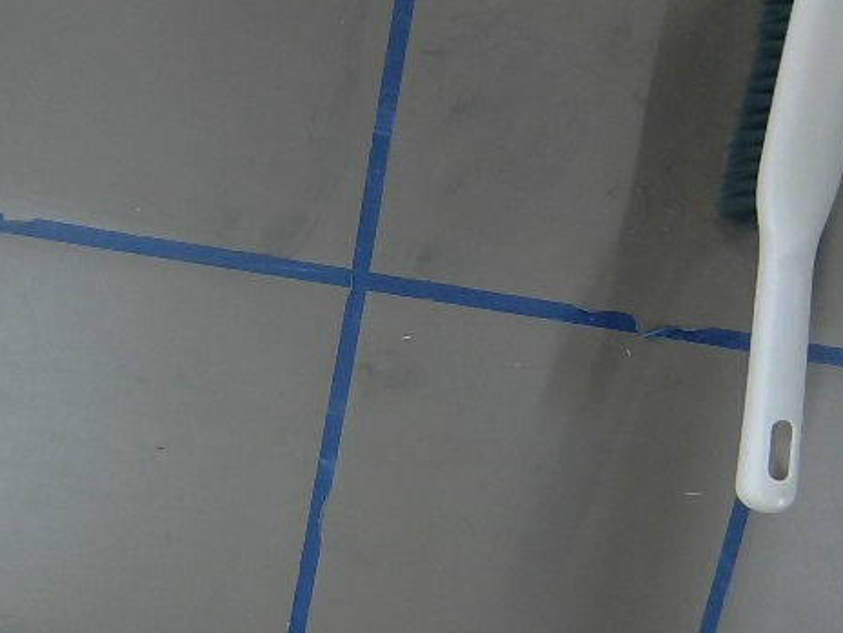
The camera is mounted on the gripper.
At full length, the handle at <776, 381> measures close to 4.8 in.
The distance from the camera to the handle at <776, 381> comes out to 15.3 in.
